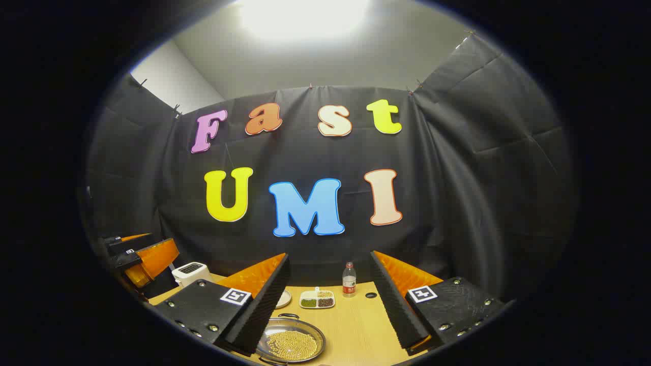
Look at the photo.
Range to the spot at [205, 93] (millimetres)? Use a full sentence.

Relative to the camera, the spot at [205, 93] sits at a depth of 1557 millimetres.

Range to the spot at [297, 307] (millimetres)? Use a full sentence.

Relative to the camera, the spot at [297, 307] sits at a depth of 534 millimetres.

Range to the spot at [326, 112] (millimetres)? Use a full sentence.

Relative to the camera, the spot at [326, 112] sits at a depth of 896 millimetres.

Range to the spot at [301, 222] (millimetres)? Use a full sentence.

Relative to the camera, the spot at [301, 222] sits at a depth of 765 millimetres.

Range to the spot at [333, 202] (millimetres)? Use a full sentence.

Relative to the camera, the spot at [333, 202] sits at a depth of 784 millimetres.

Range to the spot at [413, 229] (millimetres)? Use a full sentence.

Relative to the camera, the spot at [413, 229] sits at a depth of 752 millimetres.

